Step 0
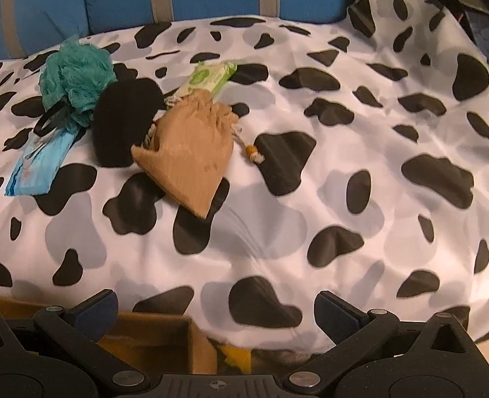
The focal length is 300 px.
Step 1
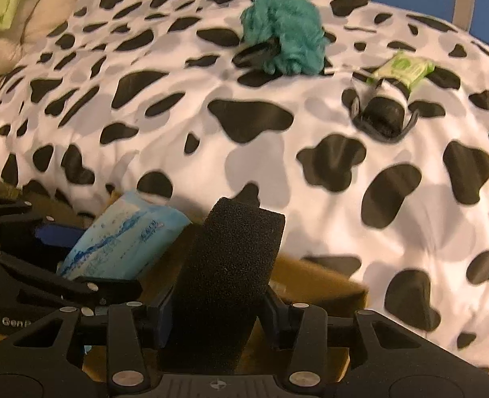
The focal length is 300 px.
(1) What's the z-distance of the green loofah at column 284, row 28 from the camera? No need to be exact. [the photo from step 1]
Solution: About 31 cm.
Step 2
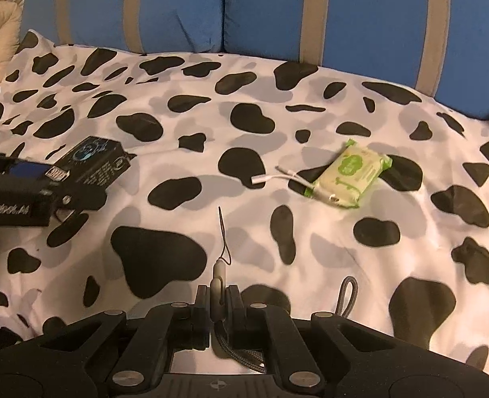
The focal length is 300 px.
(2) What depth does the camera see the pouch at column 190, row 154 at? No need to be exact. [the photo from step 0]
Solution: About 27 cm.
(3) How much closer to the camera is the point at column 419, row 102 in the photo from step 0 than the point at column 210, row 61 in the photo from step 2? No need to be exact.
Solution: 18 cm.
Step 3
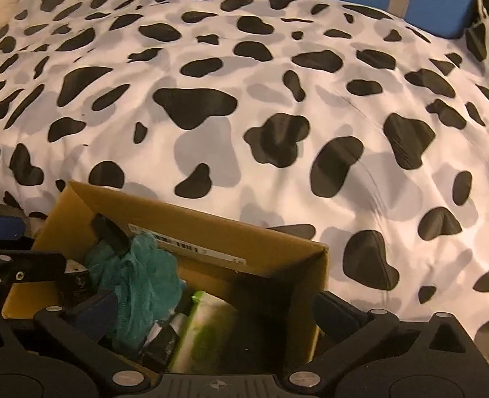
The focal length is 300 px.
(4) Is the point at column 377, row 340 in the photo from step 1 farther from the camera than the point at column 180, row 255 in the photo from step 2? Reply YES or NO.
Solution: NO.
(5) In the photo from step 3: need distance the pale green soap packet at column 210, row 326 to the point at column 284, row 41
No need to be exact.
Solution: About 43 cm.
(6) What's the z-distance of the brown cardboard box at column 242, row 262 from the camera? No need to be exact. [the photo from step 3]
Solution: About 28 cm.
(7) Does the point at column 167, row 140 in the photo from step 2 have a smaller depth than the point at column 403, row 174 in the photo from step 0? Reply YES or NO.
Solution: NO.
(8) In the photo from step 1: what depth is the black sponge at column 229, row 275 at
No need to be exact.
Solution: About 12 cm.
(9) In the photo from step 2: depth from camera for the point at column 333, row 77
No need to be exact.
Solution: About 48 cm.
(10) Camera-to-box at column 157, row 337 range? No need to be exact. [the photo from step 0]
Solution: About 23 cm.
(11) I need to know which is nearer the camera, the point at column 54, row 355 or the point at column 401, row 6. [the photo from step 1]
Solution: The point at column 54, row 355.
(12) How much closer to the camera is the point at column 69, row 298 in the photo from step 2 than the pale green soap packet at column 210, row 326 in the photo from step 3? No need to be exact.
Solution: 5 cm.
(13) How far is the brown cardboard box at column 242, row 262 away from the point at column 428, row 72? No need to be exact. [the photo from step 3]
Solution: About 41 cm.
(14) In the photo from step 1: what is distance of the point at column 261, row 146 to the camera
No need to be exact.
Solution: About 31 cm.
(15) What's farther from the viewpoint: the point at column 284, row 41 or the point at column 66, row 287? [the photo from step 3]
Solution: The point at column 284, row 41.
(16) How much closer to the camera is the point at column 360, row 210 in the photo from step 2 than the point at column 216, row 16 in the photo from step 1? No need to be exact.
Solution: 19 cm.
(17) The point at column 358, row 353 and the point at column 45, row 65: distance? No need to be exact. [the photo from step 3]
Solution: About 60 cm.
